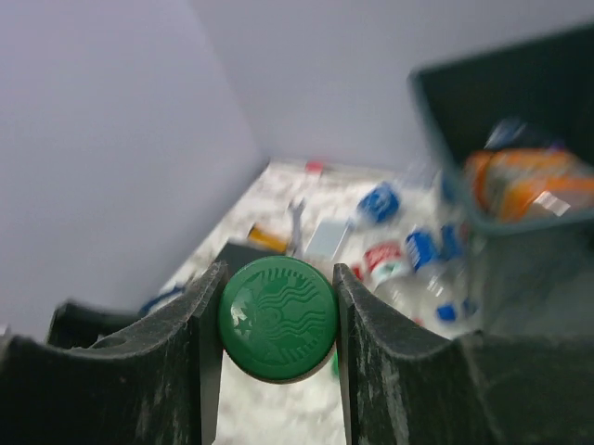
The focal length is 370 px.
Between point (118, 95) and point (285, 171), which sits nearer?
point (118, 95)

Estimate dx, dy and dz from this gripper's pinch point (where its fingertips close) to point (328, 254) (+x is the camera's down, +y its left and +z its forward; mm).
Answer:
(41, -63, 598)

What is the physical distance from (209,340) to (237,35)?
34.36 inches

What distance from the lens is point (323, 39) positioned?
0.724 metres

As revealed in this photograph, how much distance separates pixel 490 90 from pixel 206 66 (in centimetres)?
65.6

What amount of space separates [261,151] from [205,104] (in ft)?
0.811

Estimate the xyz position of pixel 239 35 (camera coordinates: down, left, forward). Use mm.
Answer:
(-434, 137, 826)

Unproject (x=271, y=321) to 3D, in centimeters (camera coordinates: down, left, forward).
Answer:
(3.0, 0.9, 11.4)

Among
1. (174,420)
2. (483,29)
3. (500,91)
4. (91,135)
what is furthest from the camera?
(91,135)

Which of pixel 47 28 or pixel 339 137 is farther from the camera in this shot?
pixel 339 137

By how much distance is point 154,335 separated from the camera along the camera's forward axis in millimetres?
80

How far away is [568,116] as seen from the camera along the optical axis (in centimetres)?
53.4

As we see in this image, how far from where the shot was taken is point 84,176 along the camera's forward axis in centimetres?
70.7

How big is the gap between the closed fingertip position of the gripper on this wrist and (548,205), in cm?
33.3

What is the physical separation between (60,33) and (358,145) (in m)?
0.633

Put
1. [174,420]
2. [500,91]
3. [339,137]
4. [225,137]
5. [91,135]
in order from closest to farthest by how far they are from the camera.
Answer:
[174,420] → [500,91] → [91,135] → [339,137] → [225,137]

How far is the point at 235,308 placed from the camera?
0.384 feet

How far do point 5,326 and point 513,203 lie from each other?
83.2 cm

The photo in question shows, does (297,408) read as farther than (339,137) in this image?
No

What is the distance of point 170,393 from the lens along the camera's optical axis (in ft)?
0.244

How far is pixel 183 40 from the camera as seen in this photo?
0.821 m

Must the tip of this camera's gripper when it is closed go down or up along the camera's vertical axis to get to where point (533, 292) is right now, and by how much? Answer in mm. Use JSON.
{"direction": "down", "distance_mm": 52}

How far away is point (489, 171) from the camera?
450 millimetres

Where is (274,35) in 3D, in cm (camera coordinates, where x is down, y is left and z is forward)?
(-40.8, 5.5, 77.7)

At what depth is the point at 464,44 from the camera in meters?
0.590

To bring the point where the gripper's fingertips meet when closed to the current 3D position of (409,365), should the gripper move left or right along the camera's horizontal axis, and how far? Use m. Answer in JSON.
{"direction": "right", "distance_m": 0.022}

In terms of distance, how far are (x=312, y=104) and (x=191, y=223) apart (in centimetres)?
43.0
